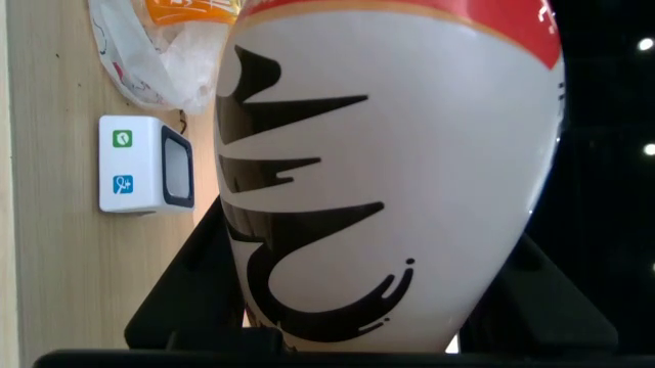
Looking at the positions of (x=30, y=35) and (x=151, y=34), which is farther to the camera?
(x=151, y=34)

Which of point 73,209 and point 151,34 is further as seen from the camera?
point 151,34

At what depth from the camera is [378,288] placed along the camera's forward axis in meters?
0.067

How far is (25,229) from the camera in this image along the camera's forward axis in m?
0.229

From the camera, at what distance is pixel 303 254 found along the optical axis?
6.6 centimetres

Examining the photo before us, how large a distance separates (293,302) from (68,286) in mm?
284

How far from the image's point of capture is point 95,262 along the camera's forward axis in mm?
310

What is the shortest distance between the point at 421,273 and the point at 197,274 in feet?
0.167

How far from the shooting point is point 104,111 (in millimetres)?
348

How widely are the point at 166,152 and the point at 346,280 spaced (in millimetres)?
341

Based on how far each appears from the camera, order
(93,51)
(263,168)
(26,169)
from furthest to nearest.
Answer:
(93,51)
(26,169)
(263,168)

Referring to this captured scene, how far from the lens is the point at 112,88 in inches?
14.50

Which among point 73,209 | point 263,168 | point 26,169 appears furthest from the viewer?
point 73,209

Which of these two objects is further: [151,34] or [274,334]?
[151,34]

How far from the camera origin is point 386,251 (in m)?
0.063

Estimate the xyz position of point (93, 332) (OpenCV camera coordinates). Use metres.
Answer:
(-0.204, 0.130, 0.298)

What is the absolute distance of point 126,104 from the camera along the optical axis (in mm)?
404

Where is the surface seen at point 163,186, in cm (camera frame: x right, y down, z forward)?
(-16.3, 0.1, 34.1)

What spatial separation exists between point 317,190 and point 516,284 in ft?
0.168

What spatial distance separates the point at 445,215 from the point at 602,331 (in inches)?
1.56

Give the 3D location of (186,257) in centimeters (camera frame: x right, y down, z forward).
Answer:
(-3.4, 1.8, 8.4)

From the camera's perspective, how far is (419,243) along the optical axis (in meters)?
0.063

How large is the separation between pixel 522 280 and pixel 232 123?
2.82 inches
